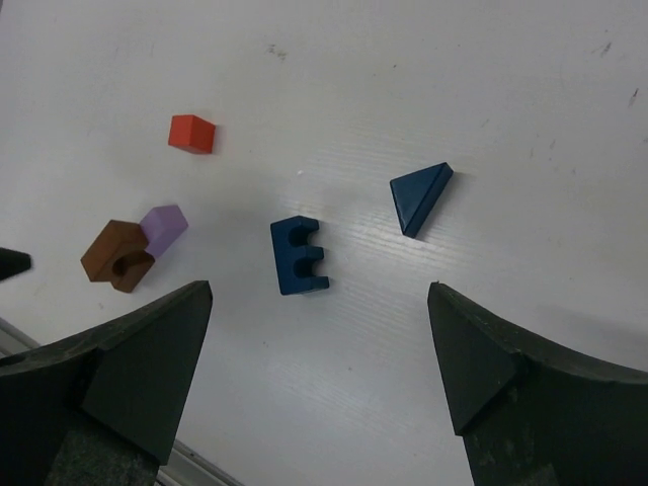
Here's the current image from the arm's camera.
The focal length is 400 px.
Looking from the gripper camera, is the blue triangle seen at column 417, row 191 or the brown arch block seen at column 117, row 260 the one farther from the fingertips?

the brown arch block

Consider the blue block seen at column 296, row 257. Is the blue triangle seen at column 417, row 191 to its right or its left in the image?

right

